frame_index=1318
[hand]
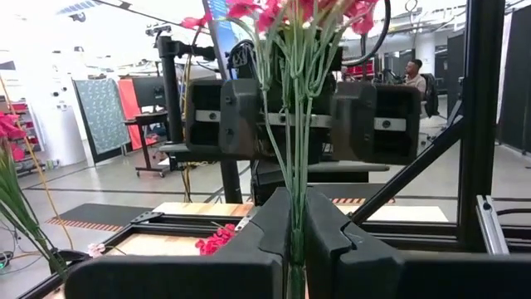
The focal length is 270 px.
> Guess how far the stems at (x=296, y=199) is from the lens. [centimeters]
Roughly 9.4 centimeters.
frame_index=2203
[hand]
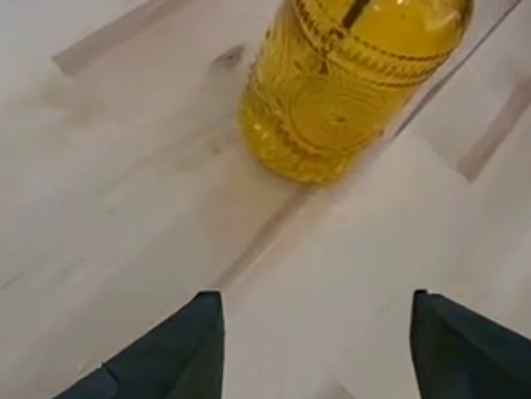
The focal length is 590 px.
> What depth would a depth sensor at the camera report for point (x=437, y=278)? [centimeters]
About 26.5 centimeters from the camera.
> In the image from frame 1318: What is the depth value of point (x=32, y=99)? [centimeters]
455.4 centimeters from the camera.
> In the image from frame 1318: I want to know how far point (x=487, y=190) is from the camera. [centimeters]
Estimated at 42.6 centimeters.
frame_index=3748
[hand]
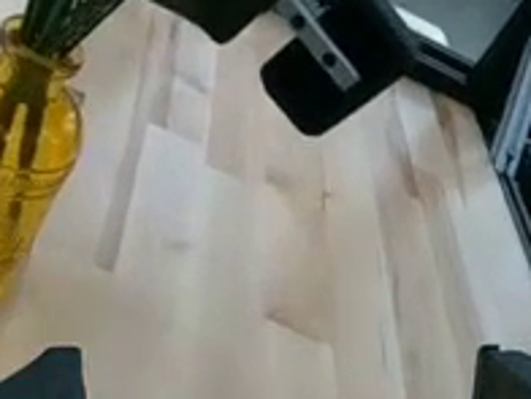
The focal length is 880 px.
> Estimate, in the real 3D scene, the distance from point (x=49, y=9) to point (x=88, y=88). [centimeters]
That's roughly 26.7 centimeters.
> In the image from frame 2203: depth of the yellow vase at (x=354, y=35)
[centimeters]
19.5 centimeters from the camera.
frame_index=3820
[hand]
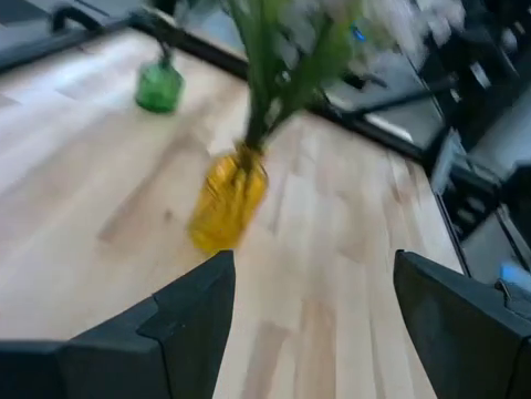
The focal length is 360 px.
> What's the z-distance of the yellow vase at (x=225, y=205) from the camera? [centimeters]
About 35.4 centimeters.
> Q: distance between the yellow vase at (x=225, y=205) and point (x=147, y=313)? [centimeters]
Straight line: 28.7 centimeters.
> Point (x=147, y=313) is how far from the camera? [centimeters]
The depth is 6.8 centimeters.
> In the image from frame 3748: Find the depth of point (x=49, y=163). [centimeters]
34.5 centimeters, roughly.
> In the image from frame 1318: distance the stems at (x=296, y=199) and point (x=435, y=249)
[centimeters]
Best guess: 50.4 centimeters.
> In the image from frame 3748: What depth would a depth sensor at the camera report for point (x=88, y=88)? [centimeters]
It's roughly 56.9 centimeters from the lens.
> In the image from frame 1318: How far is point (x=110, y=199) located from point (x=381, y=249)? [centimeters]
I get 394.0 centimeters.
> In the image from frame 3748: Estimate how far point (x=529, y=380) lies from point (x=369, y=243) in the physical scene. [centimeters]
Roughly 50.7 centimeters in a straight line.
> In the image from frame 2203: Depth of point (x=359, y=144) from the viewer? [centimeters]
Roughly 24.4 centimeters.
